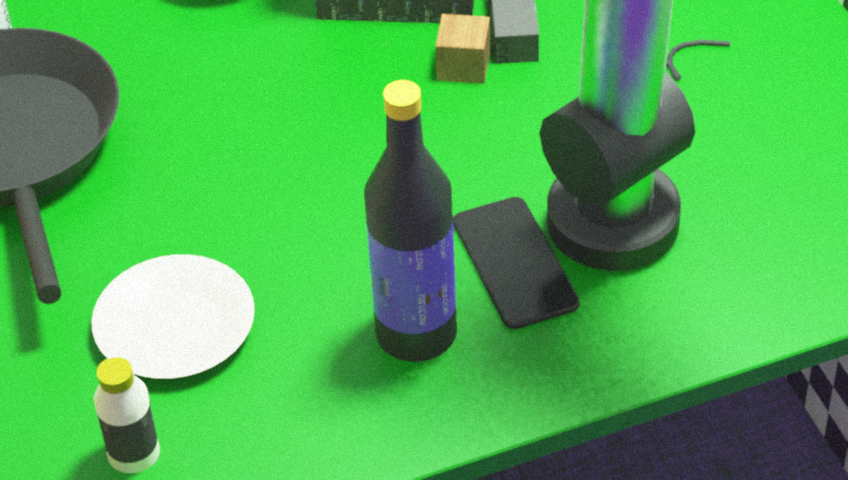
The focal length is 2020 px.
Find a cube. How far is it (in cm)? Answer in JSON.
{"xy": [463, 48], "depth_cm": 206.7}
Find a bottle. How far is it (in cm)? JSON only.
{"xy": [410, 237], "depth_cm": 172.9}
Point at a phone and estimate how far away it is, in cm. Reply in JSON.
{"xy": [515, 262], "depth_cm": 191.9}
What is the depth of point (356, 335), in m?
1.876
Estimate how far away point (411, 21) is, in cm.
216.8
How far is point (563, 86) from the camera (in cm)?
209.4
